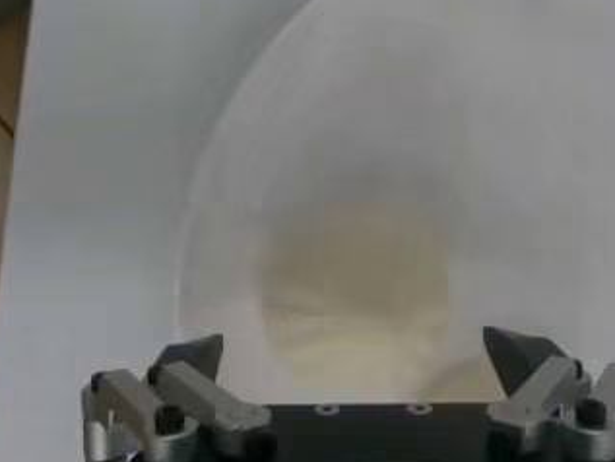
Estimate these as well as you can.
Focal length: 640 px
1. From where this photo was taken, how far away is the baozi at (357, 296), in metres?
0.278 m
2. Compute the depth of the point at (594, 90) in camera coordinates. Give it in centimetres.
28.3 cm
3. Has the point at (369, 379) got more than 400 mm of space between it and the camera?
No
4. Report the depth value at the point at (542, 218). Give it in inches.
11.5 in
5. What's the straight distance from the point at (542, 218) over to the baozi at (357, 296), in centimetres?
9.4 cm
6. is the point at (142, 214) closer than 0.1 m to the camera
No
